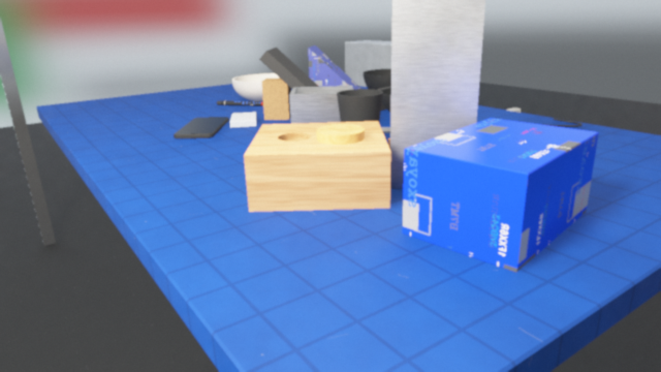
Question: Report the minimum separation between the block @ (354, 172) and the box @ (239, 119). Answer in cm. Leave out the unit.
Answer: 27.3

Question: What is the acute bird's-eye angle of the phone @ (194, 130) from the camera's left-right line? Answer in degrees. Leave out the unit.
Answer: 90

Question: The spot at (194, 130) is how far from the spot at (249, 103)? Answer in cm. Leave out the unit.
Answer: 26.6

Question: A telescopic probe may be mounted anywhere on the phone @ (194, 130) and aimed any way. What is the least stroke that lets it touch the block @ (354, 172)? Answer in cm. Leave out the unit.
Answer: 22.0

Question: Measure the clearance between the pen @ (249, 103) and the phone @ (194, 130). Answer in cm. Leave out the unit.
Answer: 14.4

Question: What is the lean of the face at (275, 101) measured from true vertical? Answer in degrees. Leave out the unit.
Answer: 0

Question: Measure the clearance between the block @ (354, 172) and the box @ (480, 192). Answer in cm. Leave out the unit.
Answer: 4.7

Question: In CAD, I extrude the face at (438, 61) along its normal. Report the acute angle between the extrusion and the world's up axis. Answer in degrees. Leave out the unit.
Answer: 90

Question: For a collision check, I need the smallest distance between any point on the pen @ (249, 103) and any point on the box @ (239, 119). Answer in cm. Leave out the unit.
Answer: 11.9

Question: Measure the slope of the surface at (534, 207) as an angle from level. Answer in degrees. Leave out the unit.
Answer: 90

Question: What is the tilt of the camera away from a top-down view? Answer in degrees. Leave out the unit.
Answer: 70

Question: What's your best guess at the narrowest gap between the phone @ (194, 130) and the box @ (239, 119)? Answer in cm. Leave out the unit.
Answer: 0.6

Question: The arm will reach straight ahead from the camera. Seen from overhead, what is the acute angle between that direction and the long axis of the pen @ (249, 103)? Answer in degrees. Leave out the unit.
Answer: 74

